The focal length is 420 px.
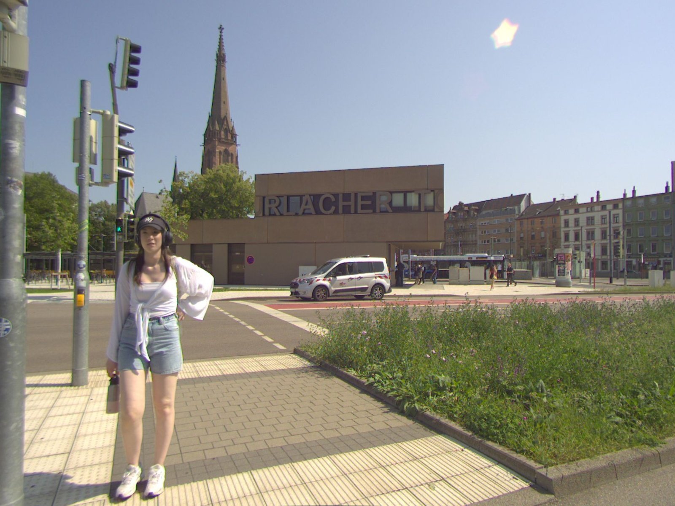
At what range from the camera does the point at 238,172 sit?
7715 cm

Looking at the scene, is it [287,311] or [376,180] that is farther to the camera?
[376,180]

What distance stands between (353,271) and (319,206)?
1137cm

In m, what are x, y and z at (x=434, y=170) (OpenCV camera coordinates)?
(6.13, -5.03, 26.32)

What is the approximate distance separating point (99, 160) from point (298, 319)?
618 cm

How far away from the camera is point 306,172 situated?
28295mm

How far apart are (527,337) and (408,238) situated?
20.8 metres

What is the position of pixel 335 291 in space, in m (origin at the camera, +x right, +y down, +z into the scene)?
(-0.10, 1.50, 16.98)

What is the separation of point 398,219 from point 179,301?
24551 mm

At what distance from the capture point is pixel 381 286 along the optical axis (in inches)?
710

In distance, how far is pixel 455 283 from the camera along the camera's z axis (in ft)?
95.2

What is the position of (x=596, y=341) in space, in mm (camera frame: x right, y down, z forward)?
(3858, 1267, 6204)

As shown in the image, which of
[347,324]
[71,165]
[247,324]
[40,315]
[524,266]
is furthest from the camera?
[524,266]

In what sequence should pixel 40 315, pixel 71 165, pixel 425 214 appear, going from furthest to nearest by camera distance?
1. pixel 425 214
2. pixel 40 315
3. pixel 71 165

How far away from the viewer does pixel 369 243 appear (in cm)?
2711

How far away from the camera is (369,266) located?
17942 millimetres

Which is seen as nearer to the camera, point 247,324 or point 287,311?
point 247,324

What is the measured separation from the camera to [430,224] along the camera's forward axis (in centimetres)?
2630

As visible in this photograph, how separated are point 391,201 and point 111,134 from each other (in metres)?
23.1

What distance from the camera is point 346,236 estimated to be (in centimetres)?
2751

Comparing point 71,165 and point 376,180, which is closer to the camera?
point 71,165

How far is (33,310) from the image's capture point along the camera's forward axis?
11154 mm

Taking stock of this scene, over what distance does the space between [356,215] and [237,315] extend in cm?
1746
